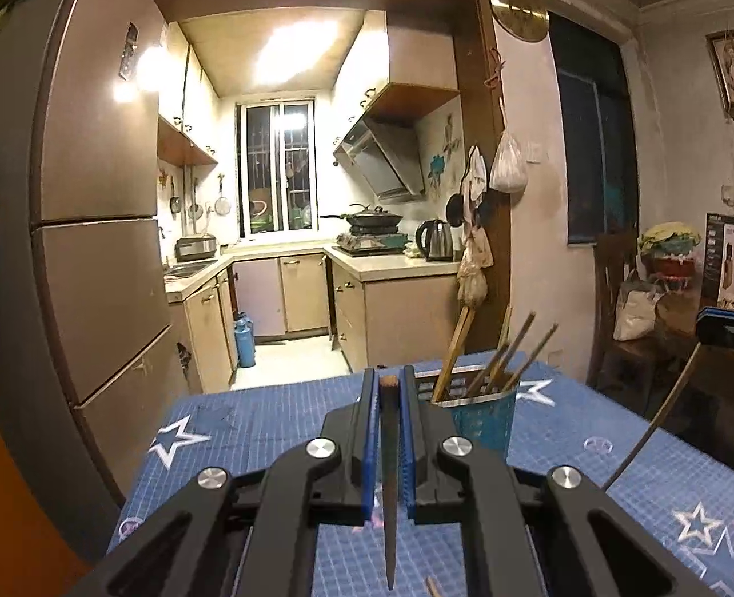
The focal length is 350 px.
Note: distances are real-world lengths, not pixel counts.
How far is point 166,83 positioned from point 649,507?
2264mm

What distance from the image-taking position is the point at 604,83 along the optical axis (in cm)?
145.1

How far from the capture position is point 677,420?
1168 millimetres

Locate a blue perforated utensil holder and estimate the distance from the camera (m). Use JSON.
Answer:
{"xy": [483, 421], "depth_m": 0.334}

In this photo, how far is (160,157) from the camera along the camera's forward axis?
2.24m

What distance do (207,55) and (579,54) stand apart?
2.45m

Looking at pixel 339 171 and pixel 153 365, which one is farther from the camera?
pixel 339 171

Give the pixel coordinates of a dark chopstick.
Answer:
(389, 489)

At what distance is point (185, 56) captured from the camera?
1590 millimetres

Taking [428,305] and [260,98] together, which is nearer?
[428,305]

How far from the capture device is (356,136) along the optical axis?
89.95 inches

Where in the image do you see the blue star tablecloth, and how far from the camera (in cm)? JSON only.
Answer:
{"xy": [251, 426], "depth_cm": 54.0}

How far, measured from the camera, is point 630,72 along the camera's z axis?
1449mm

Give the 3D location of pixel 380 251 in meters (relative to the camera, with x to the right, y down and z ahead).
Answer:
(0.081, -0.289, 2.146)

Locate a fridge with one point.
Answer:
(86, 238)

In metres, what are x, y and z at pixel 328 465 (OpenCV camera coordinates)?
(-0.009, 0.039, 0.075)

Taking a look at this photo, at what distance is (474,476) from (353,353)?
2027 mm

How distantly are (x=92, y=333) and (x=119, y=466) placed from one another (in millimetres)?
296

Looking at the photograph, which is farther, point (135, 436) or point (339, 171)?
point (339, 171)

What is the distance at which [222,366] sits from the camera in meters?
1.96

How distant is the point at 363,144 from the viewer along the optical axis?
2.29 metres
